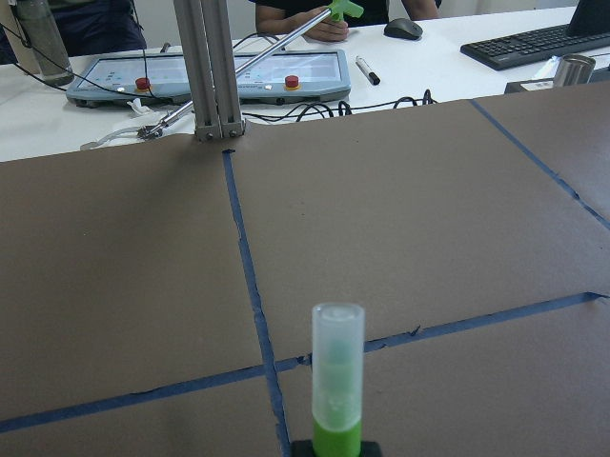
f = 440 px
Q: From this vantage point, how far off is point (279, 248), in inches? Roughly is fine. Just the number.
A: 19
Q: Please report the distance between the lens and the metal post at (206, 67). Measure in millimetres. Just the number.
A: 557
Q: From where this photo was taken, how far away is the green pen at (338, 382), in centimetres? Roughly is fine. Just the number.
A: 16
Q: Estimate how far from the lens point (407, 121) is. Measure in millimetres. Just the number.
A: 669
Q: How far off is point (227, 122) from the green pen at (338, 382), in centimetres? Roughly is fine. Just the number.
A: 52
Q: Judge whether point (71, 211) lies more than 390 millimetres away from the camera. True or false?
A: True.
